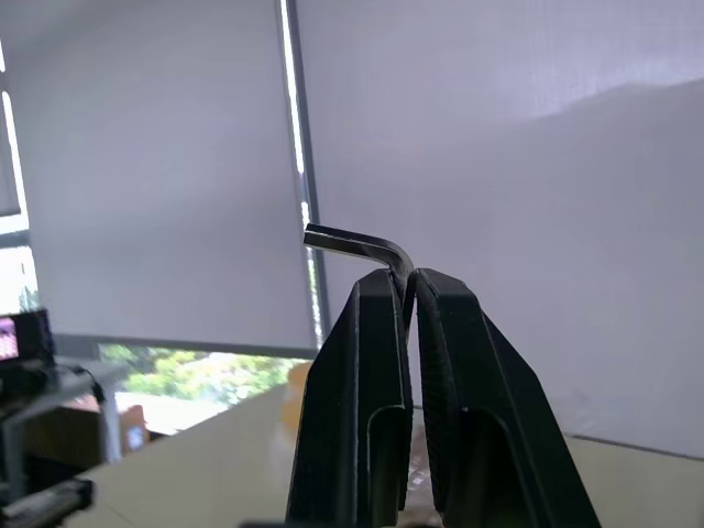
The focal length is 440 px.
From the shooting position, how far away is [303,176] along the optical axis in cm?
84.4

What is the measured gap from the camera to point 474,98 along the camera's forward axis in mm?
650

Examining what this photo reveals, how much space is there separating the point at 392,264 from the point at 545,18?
0.620 m

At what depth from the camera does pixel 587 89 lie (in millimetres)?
556

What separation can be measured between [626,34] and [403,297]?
603 mm

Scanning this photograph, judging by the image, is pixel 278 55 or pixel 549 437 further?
pixel 278 55

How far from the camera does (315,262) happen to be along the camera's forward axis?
0.852 meters

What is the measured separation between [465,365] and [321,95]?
31.87 inches

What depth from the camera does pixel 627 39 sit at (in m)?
0.517

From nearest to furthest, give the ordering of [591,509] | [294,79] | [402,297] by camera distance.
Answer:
[591,509] → [402,297] → [294,79]

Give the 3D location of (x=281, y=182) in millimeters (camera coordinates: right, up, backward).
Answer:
(-131, 164, -869)

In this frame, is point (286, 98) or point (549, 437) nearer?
point (549, 437)

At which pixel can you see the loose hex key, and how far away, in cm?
(355, 242), 10.4 cm

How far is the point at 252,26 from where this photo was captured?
84.1cm

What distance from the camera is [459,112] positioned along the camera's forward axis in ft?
2.184

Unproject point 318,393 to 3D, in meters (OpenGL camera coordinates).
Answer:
(-0.004, -0.019, -0.064)

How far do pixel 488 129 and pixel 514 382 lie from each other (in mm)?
644

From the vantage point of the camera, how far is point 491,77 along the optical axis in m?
0.634
